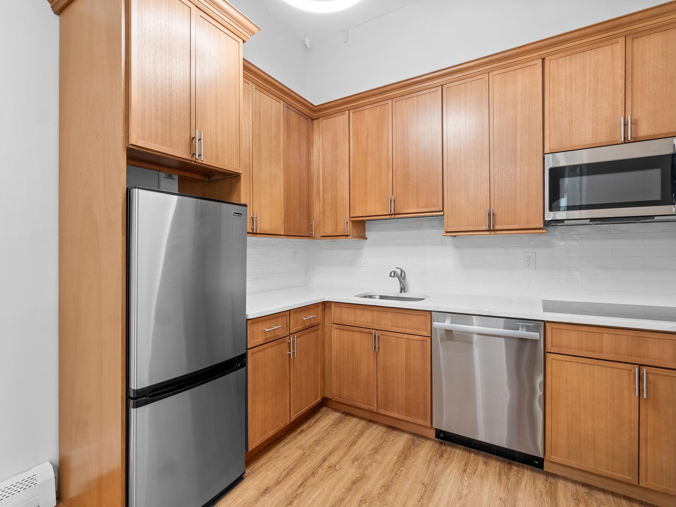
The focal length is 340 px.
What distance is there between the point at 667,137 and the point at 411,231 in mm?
1689

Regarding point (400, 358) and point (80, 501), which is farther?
point (400, 358)

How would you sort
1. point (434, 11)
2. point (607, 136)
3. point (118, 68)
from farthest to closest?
1. point (434, 11)
2. point (607, 136)
3. point (118, 68)

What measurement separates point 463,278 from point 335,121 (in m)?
1.78

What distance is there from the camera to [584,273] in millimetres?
2417

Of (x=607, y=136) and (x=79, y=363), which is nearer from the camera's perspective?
(x=79, y=363)

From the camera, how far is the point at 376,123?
2.90m

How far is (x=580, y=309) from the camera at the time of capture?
7.06 ft

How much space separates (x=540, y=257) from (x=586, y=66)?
1255mm

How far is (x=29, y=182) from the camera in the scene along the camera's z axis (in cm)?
172

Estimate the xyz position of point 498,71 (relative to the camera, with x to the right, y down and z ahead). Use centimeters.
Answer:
(112, -127, 241)

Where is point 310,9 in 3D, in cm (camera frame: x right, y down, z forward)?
(-18, -153, 214)

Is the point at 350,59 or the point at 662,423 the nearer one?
the point at 662,423

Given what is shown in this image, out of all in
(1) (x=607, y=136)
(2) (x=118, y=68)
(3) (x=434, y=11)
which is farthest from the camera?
(3) (x=434, y=11)

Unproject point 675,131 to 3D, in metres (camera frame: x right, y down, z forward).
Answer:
(1.88, -0.68, 1.94)

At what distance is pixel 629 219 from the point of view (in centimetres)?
205

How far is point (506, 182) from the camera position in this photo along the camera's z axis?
2392 mm

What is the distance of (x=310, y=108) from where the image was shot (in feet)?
10.3

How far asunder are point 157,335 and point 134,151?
35.1 inches

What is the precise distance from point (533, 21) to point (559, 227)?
58.8 inches

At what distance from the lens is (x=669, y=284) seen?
2.19m

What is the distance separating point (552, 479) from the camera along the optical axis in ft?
6.56

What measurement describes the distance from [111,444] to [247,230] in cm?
144
